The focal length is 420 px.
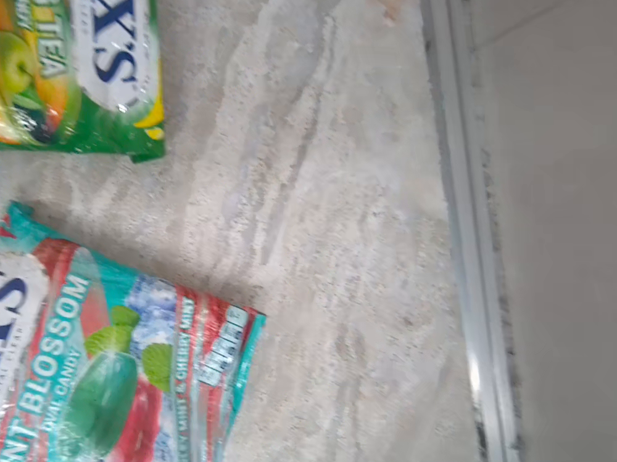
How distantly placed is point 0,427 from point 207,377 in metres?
0.10

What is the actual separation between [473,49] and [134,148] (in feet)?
0.85

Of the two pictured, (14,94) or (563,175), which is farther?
(563,175)

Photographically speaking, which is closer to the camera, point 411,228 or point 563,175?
point 411,228

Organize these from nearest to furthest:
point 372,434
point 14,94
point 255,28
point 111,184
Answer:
point 14,94
point 111,184
point 255,28
point 372,434

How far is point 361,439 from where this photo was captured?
0.26 metres

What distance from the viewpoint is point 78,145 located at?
178 mm

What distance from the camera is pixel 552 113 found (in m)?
0.31

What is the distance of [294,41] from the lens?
0.806ft

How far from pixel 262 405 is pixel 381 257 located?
0.11 m

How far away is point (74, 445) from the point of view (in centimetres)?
16.4

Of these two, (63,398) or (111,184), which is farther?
(111,184)

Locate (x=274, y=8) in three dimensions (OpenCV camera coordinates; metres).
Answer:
(-0.022, -0.113, 0.241)

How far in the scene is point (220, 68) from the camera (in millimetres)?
228

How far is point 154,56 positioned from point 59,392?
153 mm

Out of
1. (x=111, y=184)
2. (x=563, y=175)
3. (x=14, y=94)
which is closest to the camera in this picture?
(x=14, y=94)

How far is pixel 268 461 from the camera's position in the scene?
23.7cm

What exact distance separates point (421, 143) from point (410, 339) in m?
0.11

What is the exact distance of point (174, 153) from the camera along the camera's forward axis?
217mm

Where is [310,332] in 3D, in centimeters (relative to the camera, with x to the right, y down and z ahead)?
(-0.1, 5.6, 24.8)

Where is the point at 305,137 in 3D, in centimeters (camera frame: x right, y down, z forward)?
(-0.5, -4.8, 24.8)

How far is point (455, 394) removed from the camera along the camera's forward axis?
0.938 feet

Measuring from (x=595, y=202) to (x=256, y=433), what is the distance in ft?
0.75
